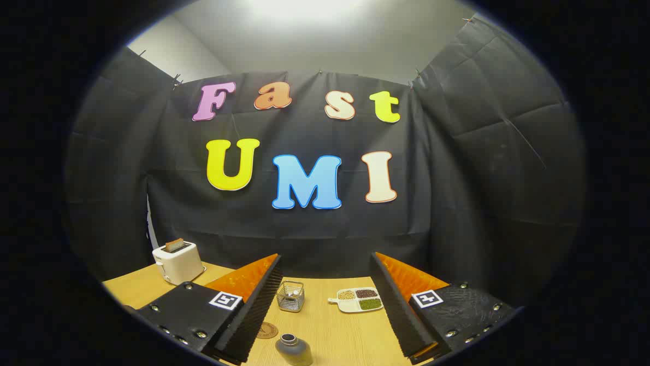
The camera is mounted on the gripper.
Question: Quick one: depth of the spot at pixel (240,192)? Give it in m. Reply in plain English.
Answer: From where the picture was taken, the spot at pixel (240,192) is about 0.831 m away.

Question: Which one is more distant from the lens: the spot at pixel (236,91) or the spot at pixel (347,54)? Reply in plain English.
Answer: Of the spot at pixel (236,91) and the spot at pixel (347,54), the one farther from the camera is the spot at pixel (347,54).

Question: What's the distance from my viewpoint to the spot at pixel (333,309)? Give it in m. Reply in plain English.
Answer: In this image, the depth of the spot at pixel (333,309) is roughly 0.435 m.

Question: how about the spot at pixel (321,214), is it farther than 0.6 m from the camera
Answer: yep

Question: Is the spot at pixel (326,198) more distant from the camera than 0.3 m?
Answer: yep

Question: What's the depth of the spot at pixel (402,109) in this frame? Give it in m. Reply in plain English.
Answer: The spot at pixel (402,109) is at a depth of 0.923 m.

